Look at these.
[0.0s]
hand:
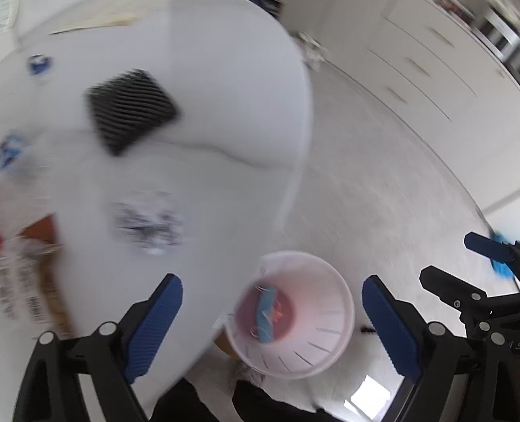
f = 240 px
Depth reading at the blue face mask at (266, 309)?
62.3cm.

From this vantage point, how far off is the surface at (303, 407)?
77.3cm.

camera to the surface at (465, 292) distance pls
10.9cm.

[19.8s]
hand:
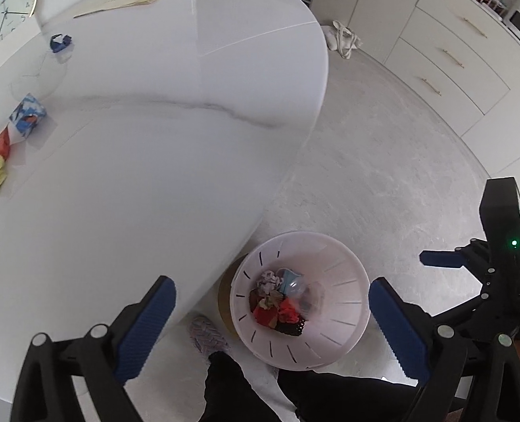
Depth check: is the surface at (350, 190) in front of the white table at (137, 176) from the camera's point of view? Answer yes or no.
No.

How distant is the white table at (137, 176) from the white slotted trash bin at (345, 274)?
41.6cm.

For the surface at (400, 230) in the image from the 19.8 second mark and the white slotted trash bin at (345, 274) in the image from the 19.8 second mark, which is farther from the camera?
The surface at (400, 230) in the image from the 19.8 second mark.

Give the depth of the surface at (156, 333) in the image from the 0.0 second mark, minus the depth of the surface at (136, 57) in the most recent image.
-19.1cm.

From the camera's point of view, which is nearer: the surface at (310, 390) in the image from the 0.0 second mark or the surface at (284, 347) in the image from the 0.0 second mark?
The surface at (284, 347) in the image from the 0.0 second mark.

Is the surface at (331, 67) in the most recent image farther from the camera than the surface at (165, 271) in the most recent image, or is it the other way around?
The surface at (331, 67) in the most recent image.

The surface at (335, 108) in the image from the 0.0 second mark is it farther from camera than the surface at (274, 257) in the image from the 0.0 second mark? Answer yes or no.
Yes.

